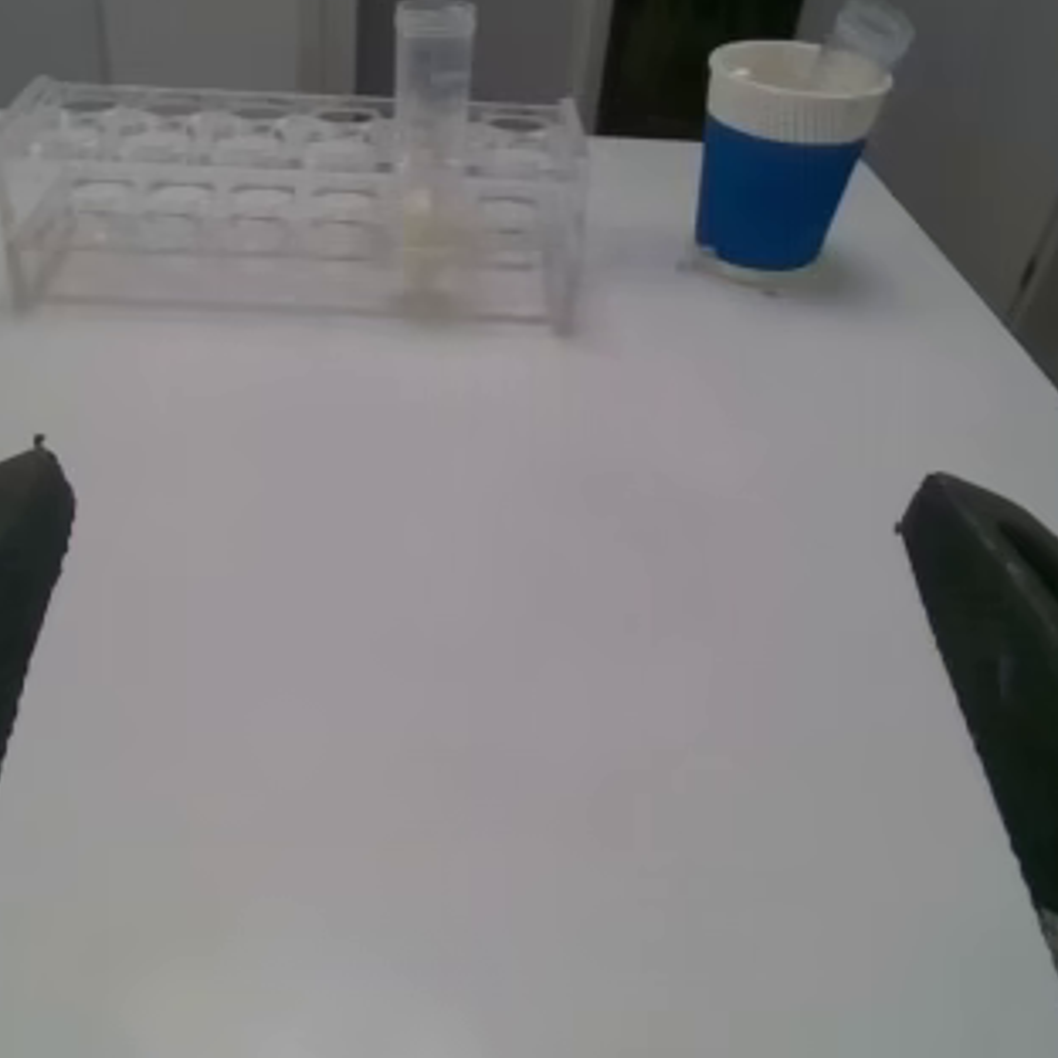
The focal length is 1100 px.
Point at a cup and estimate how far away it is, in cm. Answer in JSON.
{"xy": [791, 110], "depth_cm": 45.5}
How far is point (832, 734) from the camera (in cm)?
29.7
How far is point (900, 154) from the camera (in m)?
1.50
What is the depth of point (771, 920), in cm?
25.2
